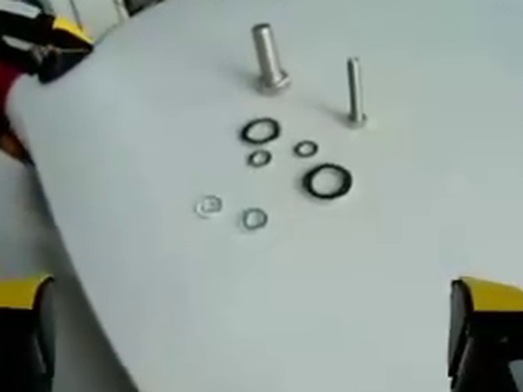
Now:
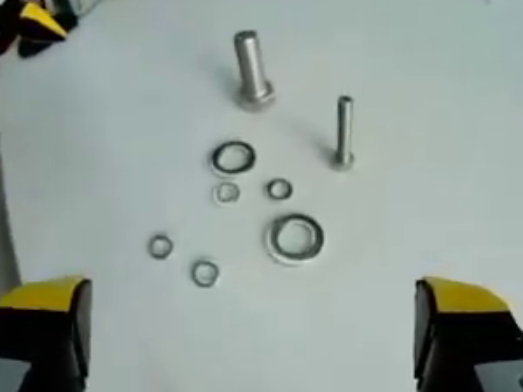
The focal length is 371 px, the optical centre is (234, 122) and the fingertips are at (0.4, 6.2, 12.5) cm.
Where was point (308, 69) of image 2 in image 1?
[317, 57]
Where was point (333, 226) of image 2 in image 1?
[358, 170]
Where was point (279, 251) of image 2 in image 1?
[313, 194]
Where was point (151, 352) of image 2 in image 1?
[207, 294]
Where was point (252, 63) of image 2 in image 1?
[269, 52]
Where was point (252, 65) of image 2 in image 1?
[269, 53]
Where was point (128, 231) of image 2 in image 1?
[173, 200]
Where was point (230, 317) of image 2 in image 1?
[276, 255]
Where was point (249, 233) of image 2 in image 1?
[285, 184]
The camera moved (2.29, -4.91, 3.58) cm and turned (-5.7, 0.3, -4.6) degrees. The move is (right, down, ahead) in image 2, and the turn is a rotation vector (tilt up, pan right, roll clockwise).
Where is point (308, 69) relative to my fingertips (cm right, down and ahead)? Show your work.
Same point in image 1: (317, 57)
Lens distortion: small
With the camera's turn undone = (317, 57) rotated by (5.7, -0.3, 4.6) degrees = (323, 25)
Parallax in y = 25 - 69 = -44 px
Pixels from centre = 25 - 122 = -97 px
Depth = (focal length * move down - pixels from centre * move ahead) / parallax = (371 * (-4.91) - (-97) * 3.58) / (-44) = (-1821.61 - (-347.26)) / (-44) = -1474.35 / (-44) = 33.5 cm
Right of the camera ≈ 6.8 cm
Down from the camera ≈ -5.0 cm
Offset = (right, down, depth) - fingertips = (6.8, -5.0, 33.5) - (0.4, 6.2, 12.5) = (6.4, -11.2, 21.0) cm
Would the fingertips close on that exact spot? no
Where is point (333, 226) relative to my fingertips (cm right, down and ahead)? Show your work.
Same point in image 1: (358, 170)
Lens distortion: small
With the camera's turn undone = (358, 170) rotated by (5.7, -0.3, 4.6) degrees = (352, 142)
Parallax in y = 142 - 226 = -84 px
Pixels from centre = 142 - 122 = 20 px
Depth = (focal length * move down - pixels from centre * move ahead) / parallax = (371 * (-4.91) - 20 * 3.58) / (-84) = (-1821.61 - 71.6) / (-84) = -1893.21 / (-84) = 22.5 cm
Right of the camera ≈ 6.3 cm
Down from the camera ≈ 6.6 cm
Offset = (right, down, depth) - fingertips = (6.3, 6.6, 22.5) - (0.4, 6.2, 12.5) = (5.9, 0.4, 10.0) cm
Would the fingertips close on that exact spot? no
